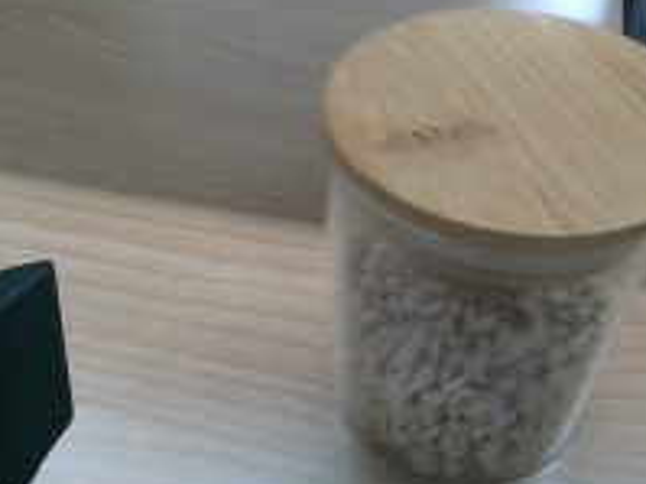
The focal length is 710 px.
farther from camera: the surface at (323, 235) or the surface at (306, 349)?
The surface at (323, 235).
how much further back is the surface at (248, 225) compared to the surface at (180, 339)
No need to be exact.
3 cm.
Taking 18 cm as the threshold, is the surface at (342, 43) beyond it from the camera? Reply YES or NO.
YES.
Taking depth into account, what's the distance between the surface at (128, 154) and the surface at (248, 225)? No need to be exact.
6 cm.
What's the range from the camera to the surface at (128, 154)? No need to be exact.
27 cm.
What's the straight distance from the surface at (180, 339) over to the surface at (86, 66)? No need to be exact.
16 cm.
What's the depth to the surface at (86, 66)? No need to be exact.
31 cm.
